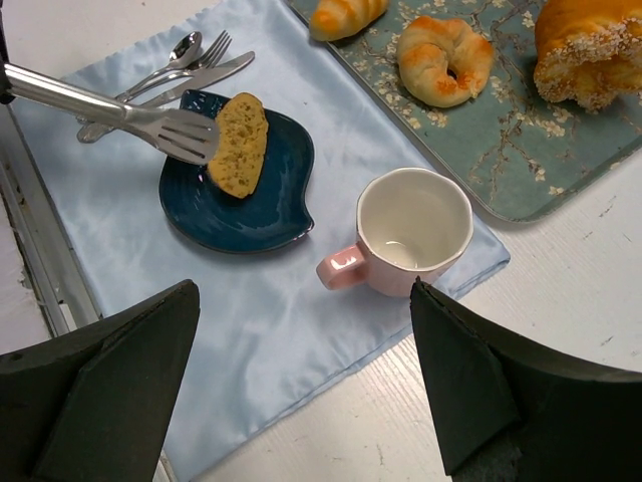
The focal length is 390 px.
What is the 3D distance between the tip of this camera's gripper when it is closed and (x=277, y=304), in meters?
0.224

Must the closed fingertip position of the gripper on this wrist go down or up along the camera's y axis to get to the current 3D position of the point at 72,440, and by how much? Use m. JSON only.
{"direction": "down", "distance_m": 0.019}

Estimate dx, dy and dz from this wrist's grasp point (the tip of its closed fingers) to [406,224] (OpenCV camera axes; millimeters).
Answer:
(82, -37, 199)

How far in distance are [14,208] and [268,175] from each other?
27.6 cm

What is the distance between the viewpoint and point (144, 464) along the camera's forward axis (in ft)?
0.338

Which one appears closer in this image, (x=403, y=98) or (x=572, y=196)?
(x=572, y=196)

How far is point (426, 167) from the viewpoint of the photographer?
413 millimetres

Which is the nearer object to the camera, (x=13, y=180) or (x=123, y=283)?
(x=123, y=283)

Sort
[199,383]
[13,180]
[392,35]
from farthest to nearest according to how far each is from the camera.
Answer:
[392,35]
[13,180]
[199,383]

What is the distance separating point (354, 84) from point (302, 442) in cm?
37.9

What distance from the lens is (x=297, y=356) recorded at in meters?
0.348

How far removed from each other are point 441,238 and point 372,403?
152 mm

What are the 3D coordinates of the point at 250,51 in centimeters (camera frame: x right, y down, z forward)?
(-8.8, -24.2, 48.3)

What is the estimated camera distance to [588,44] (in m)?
0.355

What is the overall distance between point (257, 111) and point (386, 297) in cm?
22.7

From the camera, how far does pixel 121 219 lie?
15.90 inches

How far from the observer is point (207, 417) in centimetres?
32.8

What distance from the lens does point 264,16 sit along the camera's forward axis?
1.640 ft

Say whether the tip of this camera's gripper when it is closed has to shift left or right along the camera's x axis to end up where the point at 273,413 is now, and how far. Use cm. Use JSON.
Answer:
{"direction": "left", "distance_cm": 3.4}

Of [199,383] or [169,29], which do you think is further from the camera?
[169,29]

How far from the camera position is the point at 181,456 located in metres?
0.315

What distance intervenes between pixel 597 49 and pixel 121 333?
450mm

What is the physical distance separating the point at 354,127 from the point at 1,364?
410 mm

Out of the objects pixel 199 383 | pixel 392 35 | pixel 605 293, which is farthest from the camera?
pixel 392 35

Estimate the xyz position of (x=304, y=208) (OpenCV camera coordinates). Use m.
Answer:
(-0.016, -0.037, 0.376)

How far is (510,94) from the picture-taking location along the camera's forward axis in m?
0.447

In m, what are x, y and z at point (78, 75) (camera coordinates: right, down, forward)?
(-0.295, -0.208, 0.473)
